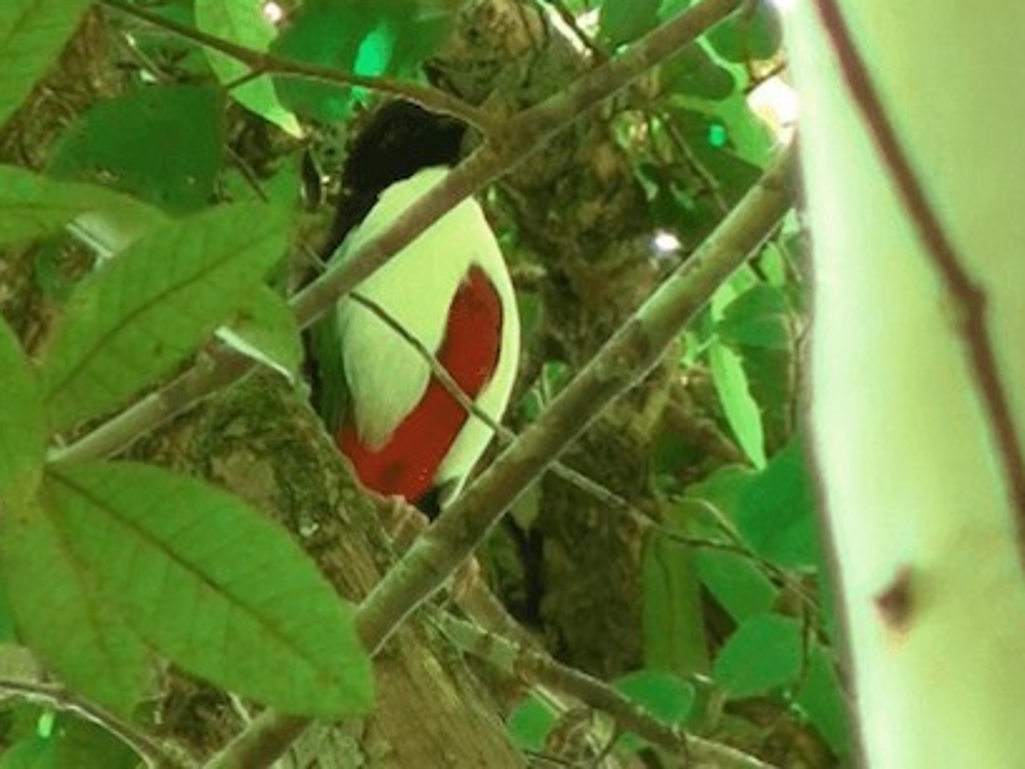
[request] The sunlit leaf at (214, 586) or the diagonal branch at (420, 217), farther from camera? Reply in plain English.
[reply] Checking the sunlit leaf at (214, 586) against the diagonal branch at (420, 217), the farther from the camera turns out to be the diagonal branch.
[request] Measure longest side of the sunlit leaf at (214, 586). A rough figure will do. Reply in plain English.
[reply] At its longest, the sunlit leaf at (214, 586) measures roughly 11 centimeters.
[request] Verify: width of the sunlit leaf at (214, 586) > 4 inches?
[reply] No
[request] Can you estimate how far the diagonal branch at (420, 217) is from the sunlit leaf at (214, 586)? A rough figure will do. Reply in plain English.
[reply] The actual distance between the sunlit leaf at (214, 586) and the diagonal branch at (420, 217) is close to 28 centimeters.
